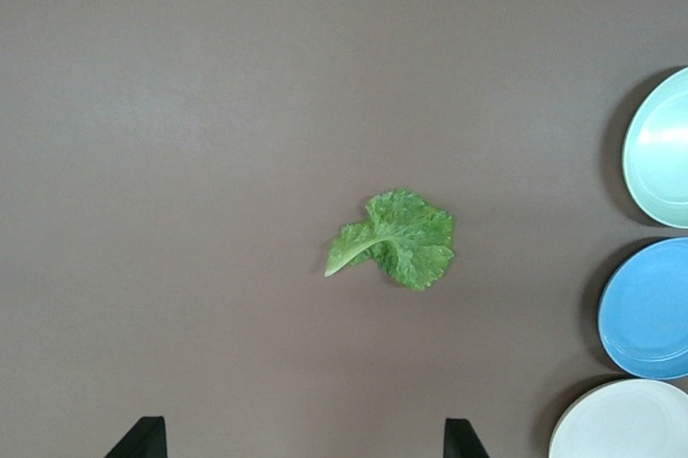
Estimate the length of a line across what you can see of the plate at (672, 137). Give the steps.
Real size: about 18.1 cm
Edge pixels: (670, 75), (670, 225)
Size in the image = 225 - 75 = 150 px
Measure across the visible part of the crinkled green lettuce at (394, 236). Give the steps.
Real size: about 14.2 cm
Edge pixels: (340, 228), (451, 245)
Size in the image = sqrt((451 - 340)^2 + (245 - 228)^2) = 112 px
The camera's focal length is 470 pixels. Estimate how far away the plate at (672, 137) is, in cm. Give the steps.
Distance = focal length * real size / size in the image = 470 * 18.1 / 150 = 56.7 cm
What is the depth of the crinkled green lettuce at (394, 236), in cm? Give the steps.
Distance = focal length * real size / size in the image = 470 * 14.2 / 112 = 59.6 cm
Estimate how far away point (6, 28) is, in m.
0.543
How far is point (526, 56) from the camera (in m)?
0.563
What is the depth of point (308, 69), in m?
0.561
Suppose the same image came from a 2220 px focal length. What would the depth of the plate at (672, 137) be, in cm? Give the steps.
Distance = focal length * real size / size in the image = 2220 * 18.1 / 150 = 267.9 cm
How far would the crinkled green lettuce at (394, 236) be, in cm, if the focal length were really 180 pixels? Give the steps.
Distance = focal length * real size / size in the image = 180 * 14.2 / 112 = 22.8 cm
